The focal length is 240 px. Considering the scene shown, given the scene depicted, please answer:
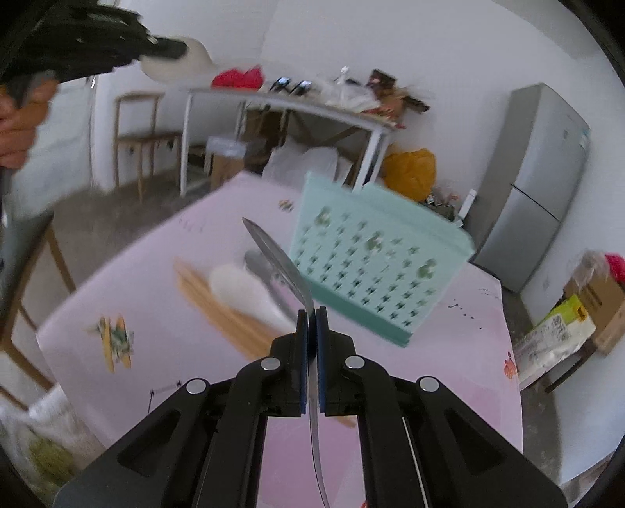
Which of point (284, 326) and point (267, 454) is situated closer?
point (267, 454)

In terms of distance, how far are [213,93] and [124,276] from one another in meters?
1.214

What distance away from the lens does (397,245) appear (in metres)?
0.221

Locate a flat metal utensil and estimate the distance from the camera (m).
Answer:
(281, 262), 0.124 m

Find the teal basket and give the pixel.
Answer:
(374, 266)

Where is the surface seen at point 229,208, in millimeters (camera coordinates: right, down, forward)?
(-160, -100, 454)

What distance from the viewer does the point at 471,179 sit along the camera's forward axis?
173.8 cm

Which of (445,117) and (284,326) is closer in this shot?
(284,326)

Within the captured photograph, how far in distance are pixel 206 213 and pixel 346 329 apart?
12.65 inches

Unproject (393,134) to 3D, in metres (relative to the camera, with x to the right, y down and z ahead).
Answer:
(0.750, -1.100, 1.850)

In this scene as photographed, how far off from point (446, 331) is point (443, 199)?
1.800 meters

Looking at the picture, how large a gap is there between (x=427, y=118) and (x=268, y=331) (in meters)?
2.206

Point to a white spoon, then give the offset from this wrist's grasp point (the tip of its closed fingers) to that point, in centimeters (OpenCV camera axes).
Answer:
(245,293), offset (-8.0, 0.7, 15.9)

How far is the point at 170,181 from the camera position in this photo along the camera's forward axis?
158.4 centimetres

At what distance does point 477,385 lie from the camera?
235mm

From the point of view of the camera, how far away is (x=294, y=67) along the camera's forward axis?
6.047 feet

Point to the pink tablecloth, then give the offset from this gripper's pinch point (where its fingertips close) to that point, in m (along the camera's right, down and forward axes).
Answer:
(156,305), offset (-0.178, 0.018, 0.104)

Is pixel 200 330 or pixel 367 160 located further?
pixel 367 160

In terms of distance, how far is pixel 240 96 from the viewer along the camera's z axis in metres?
0.963

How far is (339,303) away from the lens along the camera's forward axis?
11.28 inches

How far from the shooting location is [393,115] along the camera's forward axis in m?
1.510
